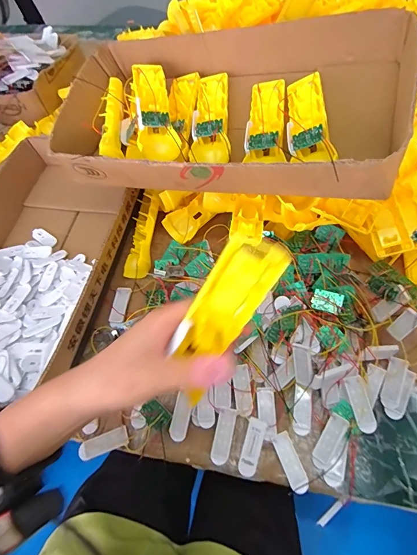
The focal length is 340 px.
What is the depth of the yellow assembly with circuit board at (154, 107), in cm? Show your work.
Endpoints: (154, 65), (160, 161)
Actual size ≈ 12.9 cm
Size in pixels = √((160 - 154)² + (161 - 65)²) = 96 px
Depth = focal length · actual size / size in pixels = 340 · 12.9 / 96 = 45.7 cm
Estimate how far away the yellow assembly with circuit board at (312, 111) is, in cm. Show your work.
Endpoints: (297, 80), (315, 161)
Actual size ≈ 10.0 cm
Size in pixels = √((315 - 297)² + (161 - 80)²) = 83 px
Depth = focal length · actual size / size in pixels = 340 · 10.0 / 83 = 41.0 cm
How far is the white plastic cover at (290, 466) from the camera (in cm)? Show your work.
Endpoints: (278, 433), (303, 494)
Actual size ≈ 7.2 cm
Size in pixels = √((303 - 278)² + (494 - 433)²) = 66 px
Depth = focal length · actual size / size in pixels = 340 · 7.2 / 66 = 37.1 cm
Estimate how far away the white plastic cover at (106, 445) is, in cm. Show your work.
Endpoints: (78, 454), (128, 434)
Actual size ≈ 6.1 cm
Size in pixels = √((128 - 78)² + (454 - 434)²) = 54 px
Depth = focal length · actual size / size in pixels = 340 · 6.1 / 54 = 38.4 cm
